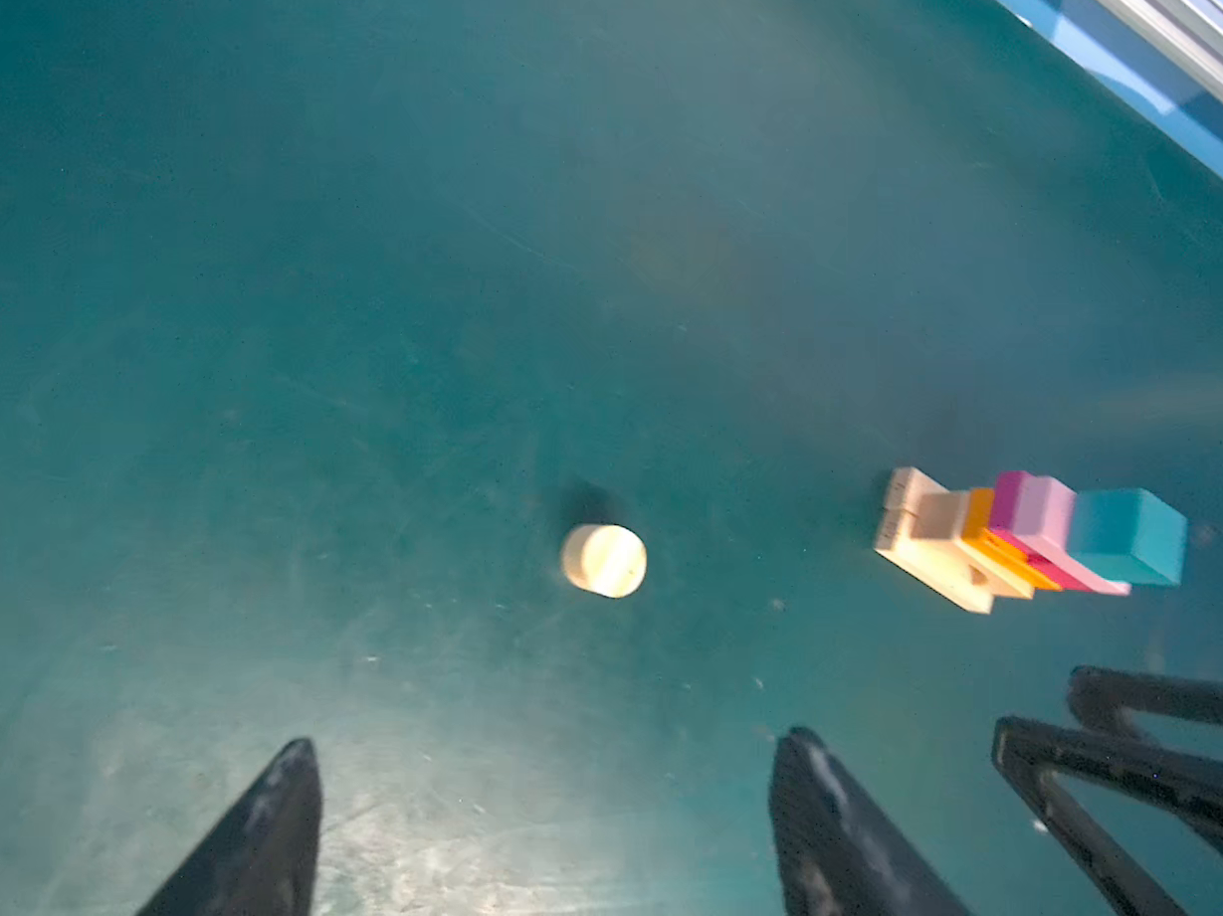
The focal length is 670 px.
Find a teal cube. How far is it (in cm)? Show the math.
Location: (1126, 532)
Edge pixels: (1120, 580), (1135, 489)
Size in pixels = √((1135 − 1120)² + (580 − 489)²) = 92 px
Actual size ≈ 3.9 cm
Depth = focal length × actual size ÷ size in pixels = 670 × 3.9 ÷ 92 = 28.4 cm
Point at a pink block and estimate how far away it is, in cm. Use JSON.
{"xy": [1033, 503], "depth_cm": 31.8}
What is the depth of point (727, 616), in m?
0.349
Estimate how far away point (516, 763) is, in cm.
30.4
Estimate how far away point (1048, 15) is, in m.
0.496
